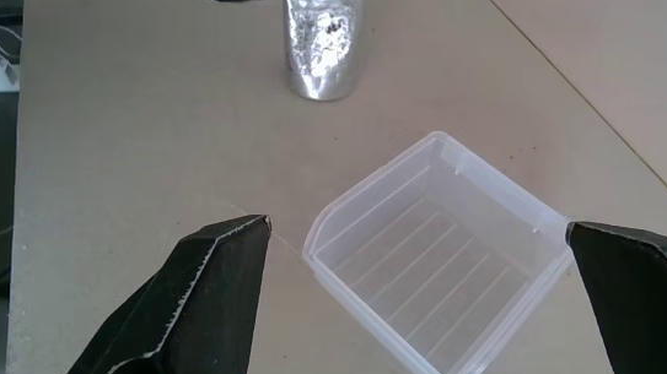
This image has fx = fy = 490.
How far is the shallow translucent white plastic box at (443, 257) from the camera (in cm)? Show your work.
Physical span: about 11.5 cm
Edges: (358, 184), (520, 323)
Span in pixels = sqrt((520 - 358)^2 + (323 - 184)^2) = 213 px
Distance = focal length * physical span / span in pixels = 490 * 11.5 / 213 = 26.5 cm
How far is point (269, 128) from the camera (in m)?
0.33
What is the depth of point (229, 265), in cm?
8.0
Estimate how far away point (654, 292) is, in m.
0.07
